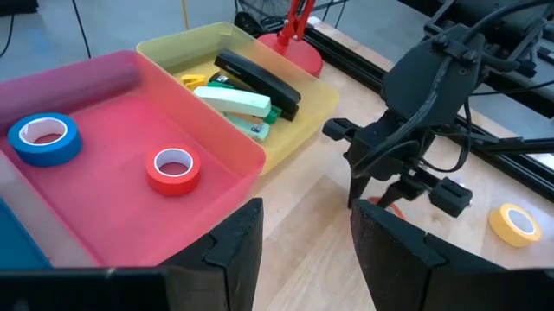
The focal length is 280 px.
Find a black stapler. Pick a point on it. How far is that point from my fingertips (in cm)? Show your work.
Where the fingertips would meet: at (305, 207), depth ≈ 11.0 cm
Black stapler: at (257, 79), depth ≈ 43.6 cm
Forward = object depth − fingertip depth = 43.6 − 11.0 = 32.6 cm
Right of the fingertips ≈ -4.4 cm
Down from the fingertips ≈ -14.2 cm
Straight-line distance = √(forward² + right² + down²) = √(32.6² + (-4.4)² + (-14.2)²) = 35.8 cm
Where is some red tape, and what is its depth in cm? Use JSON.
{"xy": [173, 169], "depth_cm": 34.5}
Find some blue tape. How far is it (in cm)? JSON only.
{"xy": [44, 137], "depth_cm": 32.4}
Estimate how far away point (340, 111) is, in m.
0.523
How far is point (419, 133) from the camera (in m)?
0.267
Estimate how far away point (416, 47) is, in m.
0.226
